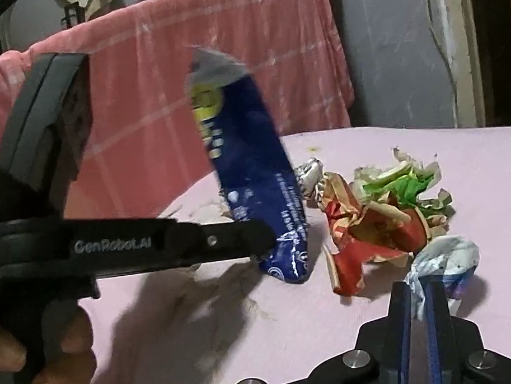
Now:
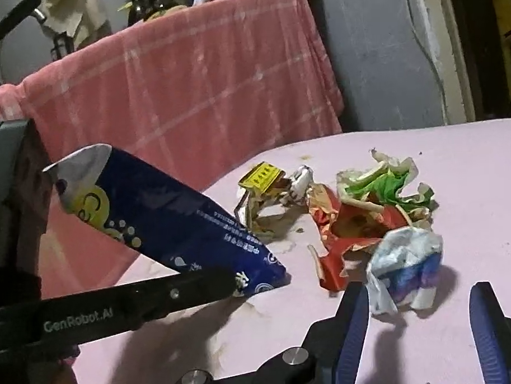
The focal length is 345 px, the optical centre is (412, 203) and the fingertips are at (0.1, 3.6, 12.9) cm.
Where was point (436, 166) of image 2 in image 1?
[455, 170]
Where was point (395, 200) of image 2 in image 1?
[415, 204]
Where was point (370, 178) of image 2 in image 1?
[391, 178]
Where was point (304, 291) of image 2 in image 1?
[313, 294]
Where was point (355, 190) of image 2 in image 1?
[373, 188]
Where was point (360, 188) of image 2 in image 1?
[379, 186]
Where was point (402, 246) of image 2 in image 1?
[444, 254]
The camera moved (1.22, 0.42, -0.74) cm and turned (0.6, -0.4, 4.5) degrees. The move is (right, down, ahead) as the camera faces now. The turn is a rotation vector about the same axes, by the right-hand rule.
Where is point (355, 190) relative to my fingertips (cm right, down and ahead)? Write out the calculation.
Match in image 1: (373, 188)
Lens distortion: small
With the camera's turn undone = (373, 188) rotated by (-0.6, 0.4, -4.5) degrees = (375, 195)
Shift in x = 375 - 355 = 20 px
Pixels from centre = 375 - 412 = -37 px
Depth = (focal length * move right - pixels from centre * move ahead) / shift = (345 * 1.22 - (-37) * (-0.74)) / 20 = (420.9 - 27.38) / 20 = 393.52 / 20 = 19.7 cm
Right of the camera = (x - centre x) * depth / focal length = (355 - 412) * 19.7 / 345 = -3.3 cm
Down from the camera = (y - centre y) * depth / focal length = (190 - 203) * 19.7 / 345 = -0.7 cm
Offset = (right, down, depth) - fingertips = (-3.3, -0.7, 19.7) - (0.1, 3.6, 12.9) = (-3.4, -4.3, 6.8) cm
Between the fingers? no
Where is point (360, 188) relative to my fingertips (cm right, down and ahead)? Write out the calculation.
Match in image 1: (379, 186)
Lens distortion: small
With the camera's turn undone = (379, 186) rotated by (-0.6, 0.4, -4.5) degrees = (380, 192)
Shift in x = 380 - 360 = 20 px
Pixels from centre = 380 - 412 = -32 px
Depth = (focal length * move right - pixels from centre * move ahead) / shift = (345 * 1.22 - (-32) * (-0.74)) / 20 = (420.9 - 23.68) / 20 = 397.22 / 20 = 19.9 cm
Right of the camera = (x - centre x) * depth / focal length = (360 - 412) * 19.9 / 345 = -3.0 cm
Down from the camera = (y - centre y) * depth / focal length = (188 - 203) * 19.9 / 345 = -0.9 cm
Offset = (right, down, depth) - fingertips = (-3.0, -0.9, 19.9) - (0.1, 3.6, 12.9) = (-3.1, -4.5, 7.0) cm
Between the fingers? no
